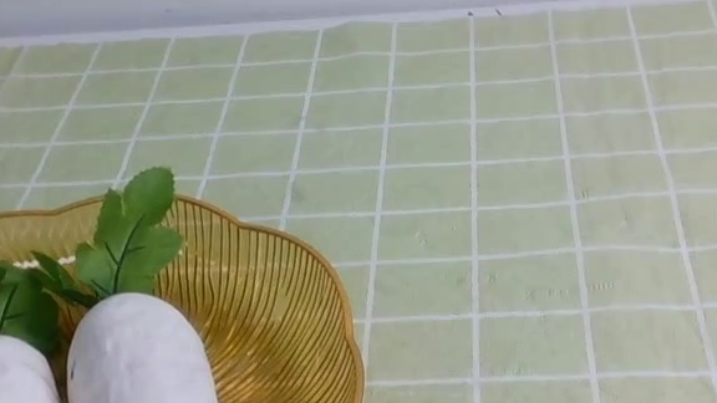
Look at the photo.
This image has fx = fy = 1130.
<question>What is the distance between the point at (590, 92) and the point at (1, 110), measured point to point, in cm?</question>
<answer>I get 34.8 centimeters.</answer>
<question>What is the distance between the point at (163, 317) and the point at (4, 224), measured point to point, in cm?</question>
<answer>I get 12.0 centimeters.</answer>
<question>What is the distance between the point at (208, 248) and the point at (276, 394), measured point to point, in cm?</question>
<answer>I get 8.0 centimeters.</answer>
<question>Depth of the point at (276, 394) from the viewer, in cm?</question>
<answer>The point at (276, 394) sits about 46.0 centimeters away.</answer>
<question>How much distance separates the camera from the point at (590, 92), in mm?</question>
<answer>627 millimeters, roughly.</answer>
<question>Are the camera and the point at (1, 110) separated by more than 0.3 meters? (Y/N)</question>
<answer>Y</answer>
